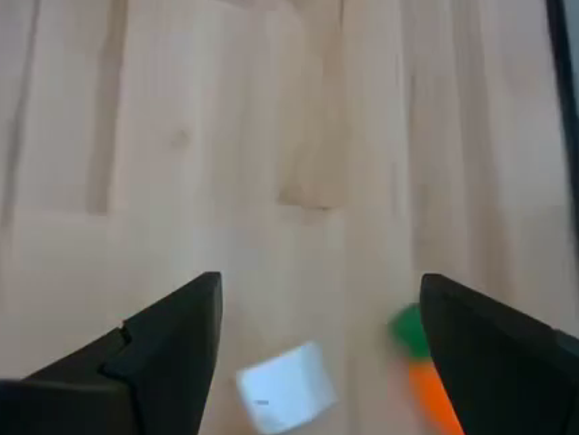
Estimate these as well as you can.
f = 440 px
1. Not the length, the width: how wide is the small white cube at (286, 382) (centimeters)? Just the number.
5.6
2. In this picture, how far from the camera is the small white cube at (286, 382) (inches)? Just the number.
10.6
